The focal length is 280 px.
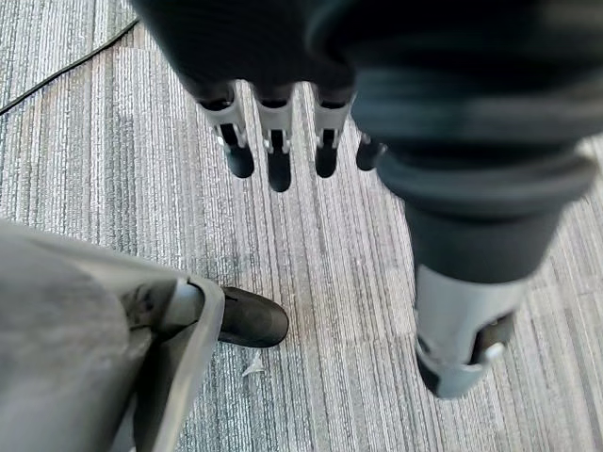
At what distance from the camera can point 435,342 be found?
6.5 cm

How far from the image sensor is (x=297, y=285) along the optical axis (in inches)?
16.63

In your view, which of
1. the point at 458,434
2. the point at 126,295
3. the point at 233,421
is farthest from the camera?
the point at 458,434

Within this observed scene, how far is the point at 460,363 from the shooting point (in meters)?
0.06

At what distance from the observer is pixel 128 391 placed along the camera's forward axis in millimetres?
62

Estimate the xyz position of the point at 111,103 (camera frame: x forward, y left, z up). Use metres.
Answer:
(0.405, 0.287, 0.186)

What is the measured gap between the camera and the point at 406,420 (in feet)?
1.42

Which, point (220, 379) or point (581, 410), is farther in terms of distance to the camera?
point (581, 410)

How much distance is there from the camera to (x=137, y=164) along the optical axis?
1.304 ft

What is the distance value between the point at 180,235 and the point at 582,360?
2.716 feet

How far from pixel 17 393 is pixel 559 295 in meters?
0.82

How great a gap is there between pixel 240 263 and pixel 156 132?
228mm

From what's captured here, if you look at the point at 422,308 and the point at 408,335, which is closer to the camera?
the point at 422,308

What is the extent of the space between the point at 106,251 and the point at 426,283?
0.08m

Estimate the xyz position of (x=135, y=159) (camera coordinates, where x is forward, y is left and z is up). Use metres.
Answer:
(0.398, 0.248, 0.104)

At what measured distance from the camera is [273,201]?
0.44 meters

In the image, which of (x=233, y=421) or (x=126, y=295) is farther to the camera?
(x=233, y=421)

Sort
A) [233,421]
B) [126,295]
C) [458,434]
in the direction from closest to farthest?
1. [126,295]
2. [233,421]
3. [458,434]

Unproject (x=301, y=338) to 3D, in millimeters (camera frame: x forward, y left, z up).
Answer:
(408, 14, -151)

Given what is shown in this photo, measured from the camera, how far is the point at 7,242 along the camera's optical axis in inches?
2.07

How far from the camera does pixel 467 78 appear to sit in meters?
0.04

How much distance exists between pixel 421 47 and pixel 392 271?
465 millimetres

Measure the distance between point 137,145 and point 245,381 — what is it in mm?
359
